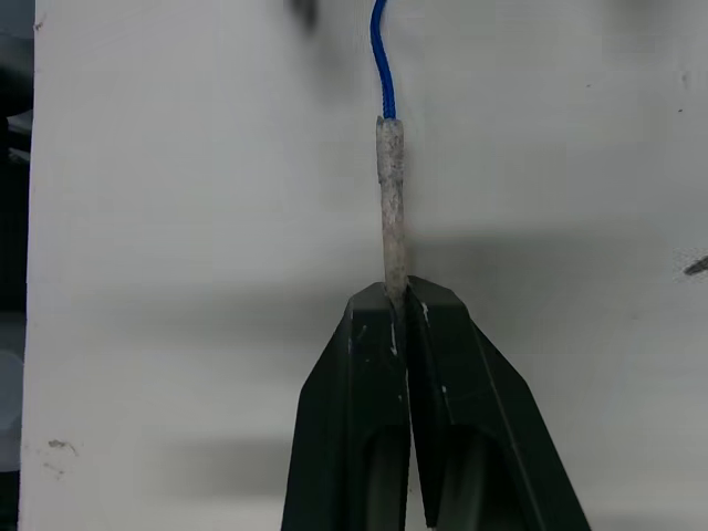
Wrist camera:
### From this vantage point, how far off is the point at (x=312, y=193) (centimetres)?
10.7 centimetres

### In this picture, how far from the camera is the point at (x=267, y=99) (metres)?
0.112 metres

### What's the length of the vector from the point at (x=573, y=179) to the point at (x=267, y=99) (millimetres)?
79 millimetres

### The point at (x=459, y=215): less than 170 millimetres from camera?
yep

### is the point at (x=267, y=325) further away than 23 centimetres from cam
nope

